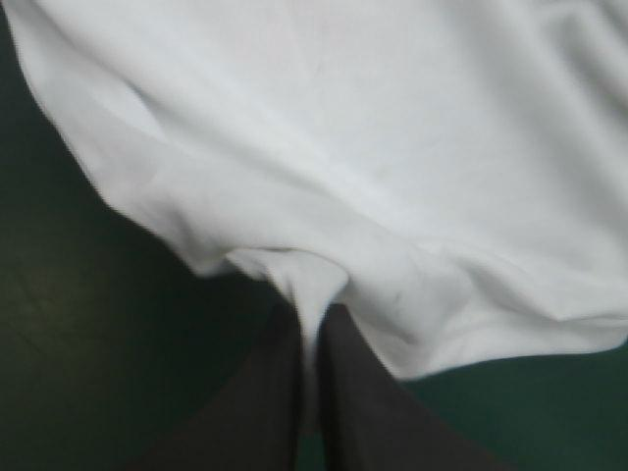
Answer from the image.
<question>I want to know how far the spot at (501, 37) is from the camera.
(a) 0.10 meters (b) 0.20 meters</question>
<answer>b</answer>
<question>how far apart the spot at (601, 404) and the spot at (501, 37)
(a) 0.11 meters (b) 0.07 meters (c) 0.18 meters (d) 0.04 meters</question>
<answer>c</answer>
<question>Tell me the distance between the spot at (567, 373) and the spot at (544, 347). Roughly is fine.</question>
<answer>0.03 meters</answer>
